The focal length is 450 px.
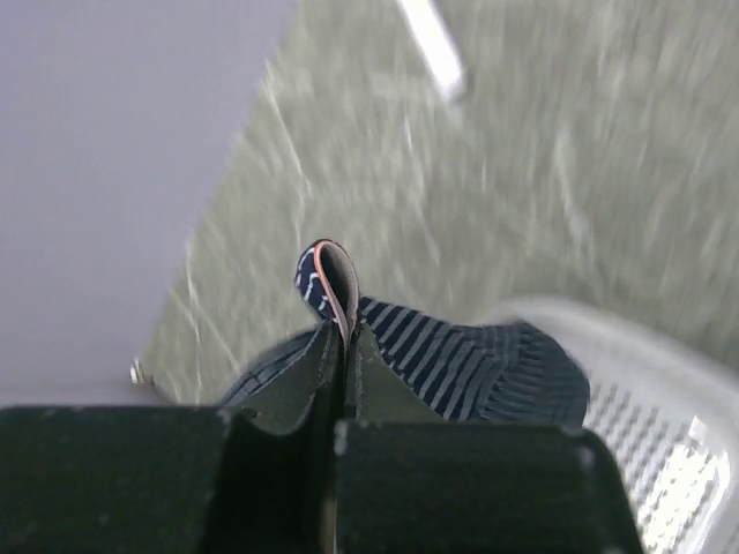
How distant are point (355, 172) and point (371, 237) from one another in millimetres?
80

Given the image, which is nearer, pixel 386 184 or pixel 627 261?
pixel 627 261

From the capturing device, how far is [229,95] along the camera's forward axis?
57.4 cm

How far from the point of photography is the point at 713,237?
1.166ft

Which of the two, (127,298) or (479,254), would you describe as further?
(127,298)

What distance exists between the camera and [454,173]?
0.459 meters

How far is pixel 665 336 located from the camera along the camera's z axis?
0.362m

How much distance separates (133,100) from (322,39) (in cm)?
23.5

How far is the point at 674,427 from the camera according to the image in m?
0.348

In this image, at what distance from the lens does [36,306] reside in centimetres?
50.5

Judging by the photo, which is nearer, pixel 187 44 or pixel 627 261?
pixel 627 261

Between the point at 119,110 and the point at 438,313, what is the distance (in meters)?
0.404

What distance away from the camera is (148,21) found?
47.1 cm

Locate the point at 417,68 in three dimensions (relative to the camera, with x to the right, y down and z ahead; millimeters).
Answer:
(54, -232, 493)

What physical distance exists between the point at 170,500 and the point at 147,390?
677 mm

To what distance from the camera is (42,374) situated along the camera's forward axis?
0.544m

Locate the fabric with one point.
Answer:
(473, 364)

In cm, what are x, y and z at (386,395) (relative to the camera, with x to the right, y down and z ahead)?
(0.4, 2.2, 8.7)
